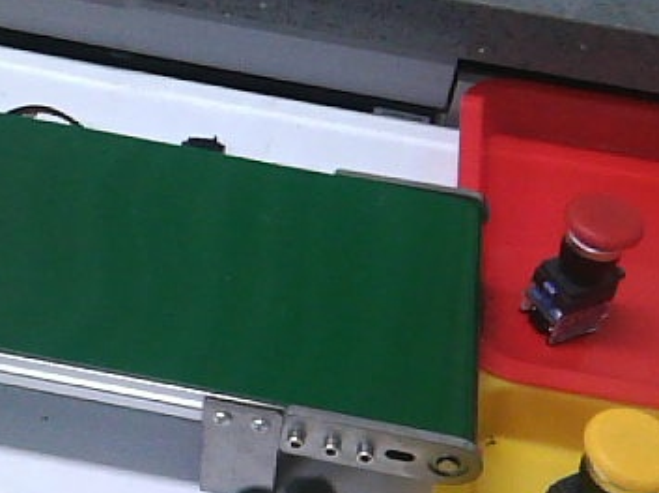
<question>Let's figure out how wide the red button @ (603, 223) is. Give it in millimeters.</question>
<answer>36 mm</answer>
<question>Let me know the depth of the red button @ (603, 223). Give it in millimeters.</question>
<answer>444 mm</answer>
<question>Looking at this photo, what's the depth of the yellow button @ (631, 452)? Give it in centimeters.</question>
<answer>35.5 cm</answer>
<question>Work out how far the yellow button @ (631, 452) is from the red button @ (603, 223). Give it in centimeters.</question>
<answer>13.3 cm</answer>
